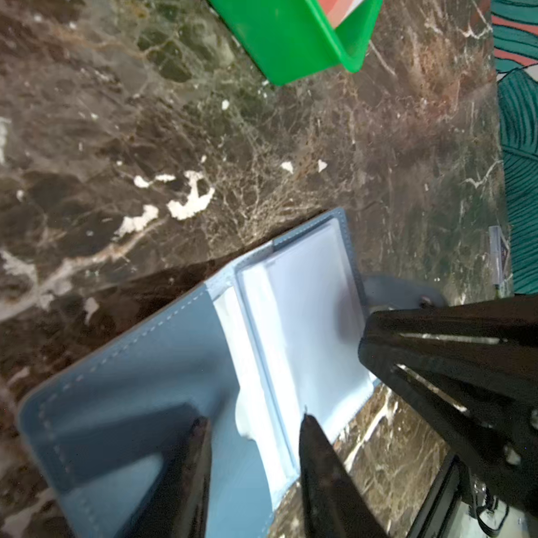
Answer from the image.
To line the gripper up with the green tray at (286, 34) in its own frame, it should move 1.3 centimeters to the right and 10.8 centimeters up.
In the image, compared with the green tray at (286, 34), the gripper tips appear lower.
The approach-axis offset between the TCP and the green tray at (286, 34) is 7.3 centimeters.
